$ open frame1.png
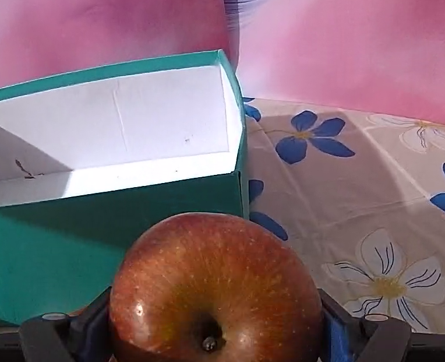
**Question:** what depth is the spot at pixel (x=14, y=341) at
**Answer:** Around 8.4 centimeters

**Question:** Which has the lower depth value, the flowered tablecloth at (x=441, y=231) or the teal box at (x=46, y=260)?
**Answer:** The teal box

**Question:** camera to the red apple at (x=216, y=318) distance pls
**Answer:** Around 9.9 centimeters

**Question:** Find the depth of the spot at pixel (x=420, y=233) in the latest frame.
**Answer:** Around 31.4 centimeters

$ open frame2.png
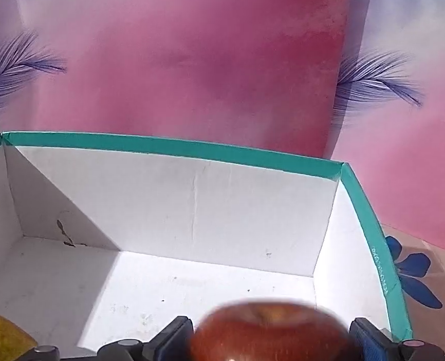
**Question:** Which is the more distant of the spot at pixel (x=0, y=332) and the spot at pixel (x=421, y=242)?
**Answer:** The spot at pixel (x=421, y=242)

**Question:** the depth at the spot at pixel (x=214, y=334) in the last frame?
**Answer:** Around 10.2 centimeters

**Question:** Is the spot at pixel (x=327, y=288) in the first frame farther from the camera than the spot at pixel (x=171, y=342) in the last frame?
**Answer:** Yes

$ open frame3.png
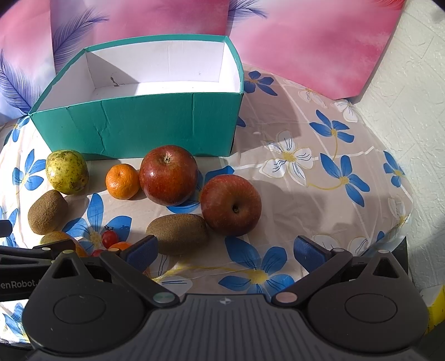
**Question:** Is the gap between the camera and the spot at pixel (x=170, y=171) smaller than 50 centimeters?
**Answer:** Yes

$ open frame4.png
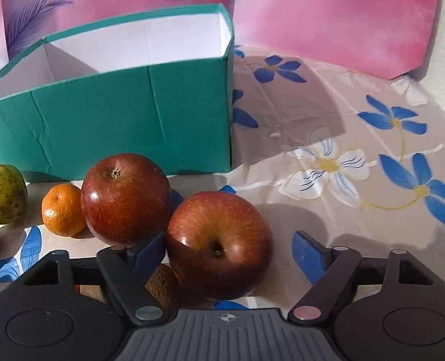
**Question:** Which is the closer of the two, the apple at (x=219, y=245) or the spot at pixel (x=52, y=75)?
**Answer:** The apple at (x=219, y=245)

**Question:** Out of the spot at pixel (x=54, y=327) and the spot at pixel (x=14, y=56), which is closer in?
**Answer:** The spot at pixel (x=54, y=327)

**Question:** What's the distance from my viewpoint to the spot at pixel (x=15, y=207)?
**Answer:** Around 18.9 centimeters

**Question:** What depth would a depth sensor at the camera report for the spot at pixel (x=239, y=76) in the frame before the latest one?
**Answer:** Around 23.7 centimeters

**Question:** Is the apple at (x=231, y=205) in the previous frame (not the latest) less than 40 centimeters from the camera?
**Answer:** Yes

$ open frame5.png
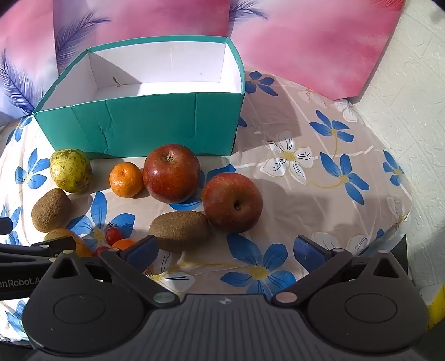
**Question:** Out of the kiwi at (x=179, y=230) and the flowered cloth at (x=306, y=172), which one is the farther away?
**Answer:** The flowered cloth

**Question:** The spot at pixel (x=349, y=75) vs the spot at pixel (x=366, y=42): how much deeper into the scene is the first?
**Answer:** Around 8.2 centimeters

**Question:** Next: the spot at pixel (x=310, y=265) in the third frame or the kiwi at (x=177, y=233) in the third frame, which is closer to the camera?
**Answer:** The spot at pixel (x=310, y=265) in the third frame

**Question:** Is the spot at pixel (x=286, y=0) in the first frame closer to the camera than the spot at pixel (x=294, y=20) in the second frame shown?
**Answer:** No

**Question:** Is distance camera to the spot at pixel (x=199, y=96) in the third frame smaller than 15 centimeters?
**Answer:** No

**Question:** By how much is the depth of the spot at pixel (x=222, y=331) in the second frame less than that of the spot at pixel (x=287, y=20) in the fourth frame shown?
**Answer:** 28.5 centimeters

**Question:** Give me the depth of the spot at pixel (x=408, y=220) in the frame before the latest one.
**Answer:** Around 19.4 centimeters

